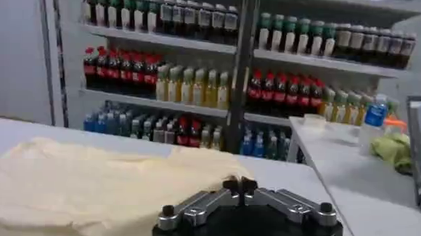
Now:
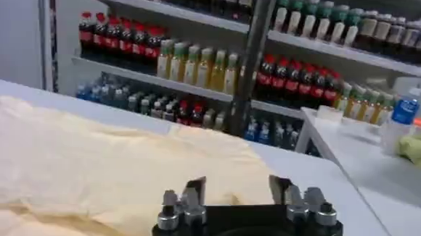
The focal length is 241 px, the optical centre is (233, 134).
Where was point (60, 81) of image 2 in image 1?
[69, 111]
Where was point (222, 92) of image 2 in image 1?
[217, 108]
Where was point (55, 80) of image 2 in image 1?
[65, 111]
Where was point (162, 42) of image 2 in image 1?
[158, 68]
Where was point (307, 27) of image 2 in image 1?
[288, 44]
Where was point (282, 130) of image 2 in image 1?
[276, 138]
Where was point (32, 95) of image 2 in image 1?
[56, 134]
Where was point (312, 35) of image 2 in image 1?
[294, 49]
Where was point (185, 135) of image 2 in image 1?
[183, 157]
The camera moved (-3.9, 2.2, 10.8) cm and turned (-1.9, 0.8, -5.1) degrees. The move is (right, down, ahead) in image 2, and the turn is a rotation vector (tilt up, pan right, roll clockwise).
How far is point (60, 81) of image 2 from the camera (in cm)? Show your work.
Match in image 1: (69, 111)
Lens distortion: small
With the camera's turn undone = (69, 111) rotated by (1.9, -0.8, 5.1) degrees = (66, 88)
Parallax in y = 88 − 81 = 7 px, too small to triangulate
Depth ≈ 138.1 cm
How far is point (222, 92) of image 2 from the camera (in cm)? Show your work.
Match in image 1: (217, 108)
Lens distortion: small
With the camera's turn undone = (217, 108) rotated by (1.9, -0.8, 5.1) degrees = (216, 98)
Parallax in x = 216 − 222 = -6 px, too small to triangulate
Depth ≈ 128.3 cm
